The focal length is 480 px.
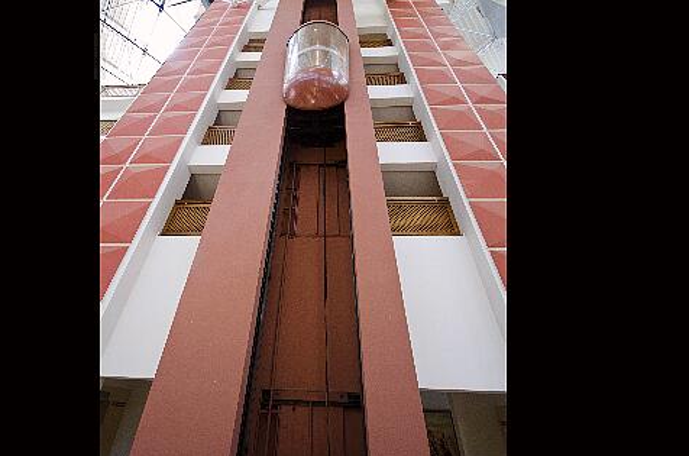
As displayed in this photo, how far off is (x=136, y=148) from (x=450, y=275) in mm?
5419

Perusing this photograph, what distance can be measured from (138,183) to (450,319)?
4807mm

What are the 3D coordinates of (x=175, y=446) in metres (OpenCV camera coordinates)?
(-1.23, 1.60, 3.43)

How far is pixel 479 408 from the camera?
7.05 m

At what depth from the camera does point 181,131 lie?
8320 mm

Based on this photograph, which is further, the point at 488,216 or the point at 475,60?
the point at 475,60

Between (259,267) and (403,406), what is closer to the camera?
(403,406)

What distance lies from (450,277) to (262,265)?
2.34 metres

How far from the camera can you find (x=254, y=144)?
6.96 m

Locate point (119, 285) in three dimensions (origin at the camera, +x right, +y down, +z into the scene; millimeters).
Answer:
(-2579, 664, 5352)

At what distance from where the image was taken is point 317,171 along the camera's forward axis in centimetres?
758

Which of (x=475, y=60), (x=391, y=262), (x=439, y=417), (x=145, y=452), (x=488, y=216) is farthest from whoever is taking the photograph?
(x=475, y=60)

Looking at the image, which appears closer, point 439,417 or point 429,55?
point 439,417

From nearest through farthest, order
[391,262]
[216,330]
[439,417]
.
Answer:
[216,330]
[391,262]
[439,417]

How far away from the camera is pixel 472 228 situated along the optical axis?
21.0ft

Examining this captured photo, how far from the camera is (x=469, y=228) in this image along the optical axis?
6.52 meters

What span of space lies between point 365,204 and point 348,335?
5.61 feet

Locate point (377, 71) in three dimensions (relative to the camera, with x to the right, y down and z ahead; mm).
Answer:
(775, -3778, 11895)

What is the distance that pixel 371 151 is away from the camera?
6.90 metres

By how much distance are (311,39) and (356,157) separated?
10.2 ft

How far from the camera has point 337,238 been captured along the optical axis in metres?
6.21

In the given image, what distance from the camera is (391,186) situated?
28.2 feet

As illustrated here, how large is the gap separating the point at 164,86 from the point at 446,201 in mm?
6490
